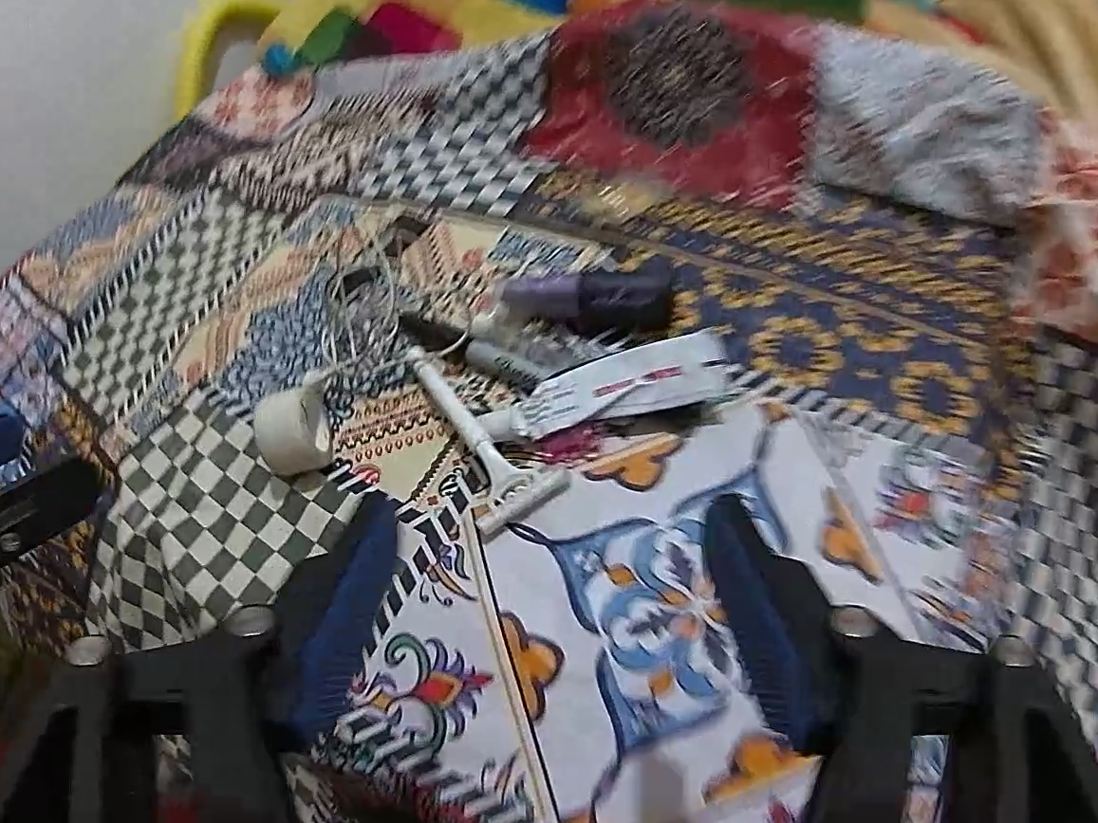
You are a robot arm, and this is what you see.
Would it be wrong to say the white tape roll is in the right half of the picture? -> yes
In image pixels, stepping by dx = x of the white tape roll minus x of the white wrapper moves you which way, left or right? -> left
